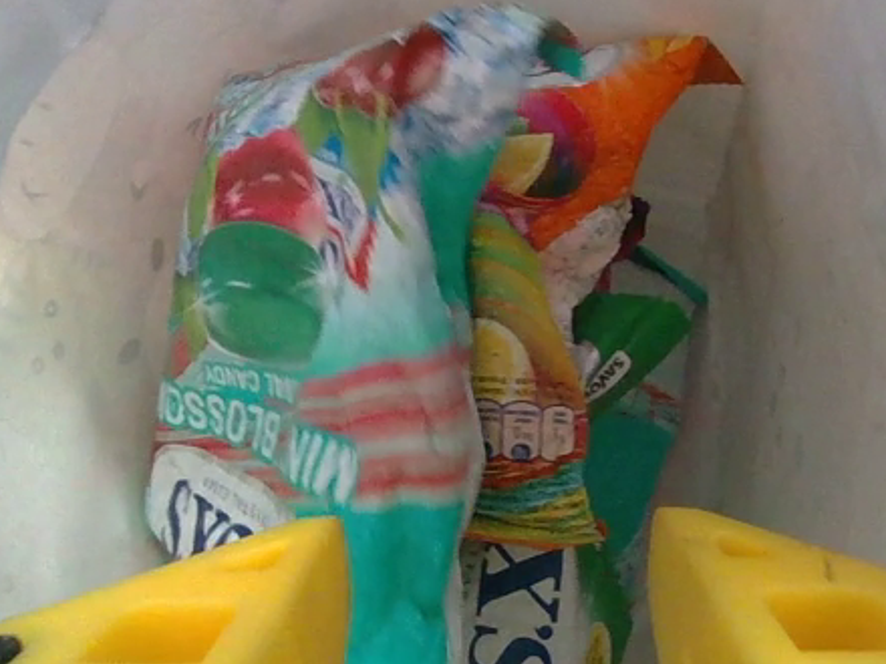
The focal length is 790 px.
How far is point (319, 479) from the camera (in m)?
0.152
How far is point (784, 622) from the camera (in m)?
0.071
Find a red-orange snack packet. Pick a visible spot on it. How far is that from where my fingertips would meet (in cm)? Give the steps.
Where the fingertips would meet: pixel (500, 552), depth: about 9.3 cm
Red-orange snack packet: pixel (580, 131), depth: about 19.4 cm
Ahead = object depth - fingertip depth = 19.4 - 9.3 = 10.1 cm
Right of the fingertips: about 2.1 cm
Down from the fingertips: about -6.6 cm
Straight-line distance = sqrt(ahead^2 + right^2 + down^2) = sqrt(10.1^2 + 2.1^2 + (-6.6)^2) = 12.2 cm
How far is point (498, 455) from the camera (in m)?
0.159
